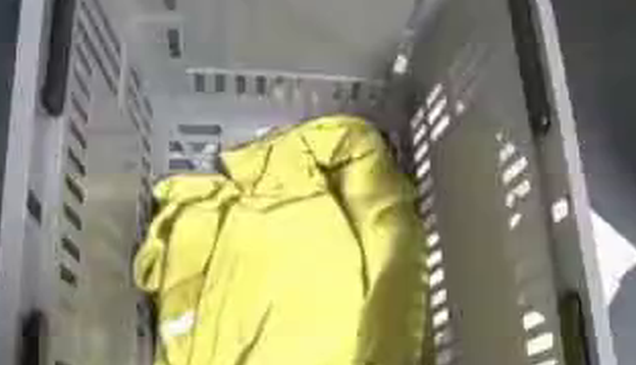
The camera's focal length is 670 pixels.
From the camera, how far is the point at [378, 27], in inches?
22.0 inches
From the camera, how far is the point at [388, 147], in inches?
24.6 inches
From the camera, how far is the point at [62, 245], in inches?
15.1 inches
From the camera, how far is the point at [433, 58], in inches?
22.0 inches
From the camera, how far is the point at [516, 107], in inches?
17.0 inches
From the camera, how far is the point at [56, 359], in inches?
14.3 inches
